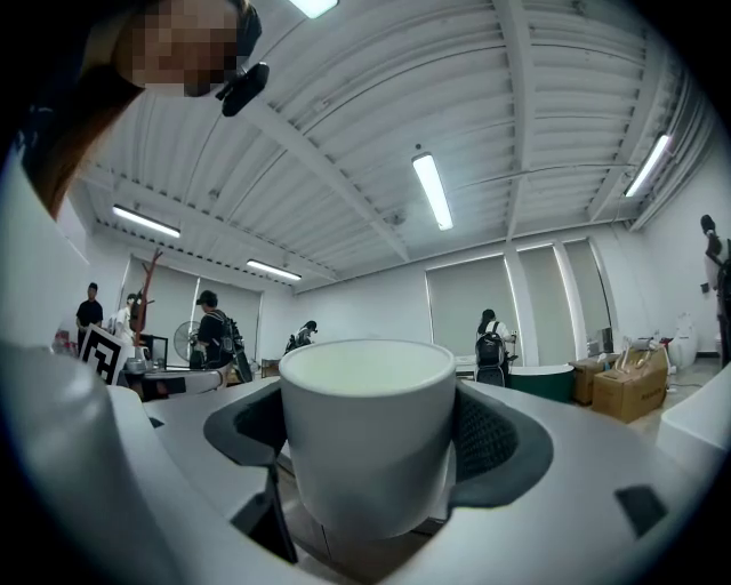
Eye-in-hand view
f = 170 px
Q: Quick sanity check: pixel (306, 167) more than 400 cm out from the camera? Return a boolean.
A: False
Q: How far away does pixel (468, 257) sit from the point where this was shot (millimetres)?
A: Approximately 3269 mm.
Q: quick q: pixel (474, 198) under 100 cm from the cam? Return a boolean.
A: False
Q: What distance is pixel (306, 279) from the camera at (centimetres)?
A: Approximately 519.7 cm.
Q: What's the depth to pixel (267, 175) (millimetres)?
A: Approximately 1703 mm.
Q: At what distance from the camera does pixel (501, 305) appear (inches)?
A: Approximately 109.3 in.
